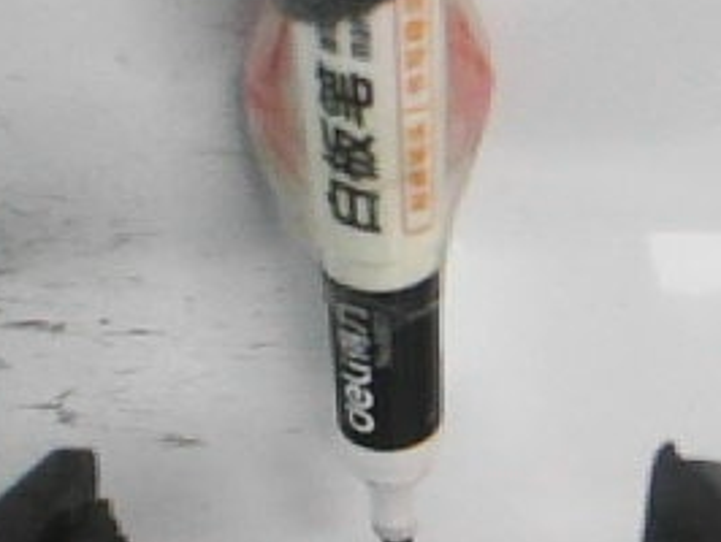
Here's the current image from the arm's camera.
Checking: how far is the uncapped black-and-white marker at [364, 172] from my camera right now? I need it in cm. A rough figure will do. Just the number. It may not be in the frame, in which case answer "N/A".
15
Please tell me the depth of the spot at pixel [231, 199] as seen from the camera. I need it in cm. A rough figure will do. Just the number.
18
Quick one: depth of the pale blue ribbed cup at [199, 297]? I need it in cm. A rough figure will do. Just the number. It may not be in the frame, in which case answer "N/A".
N/A
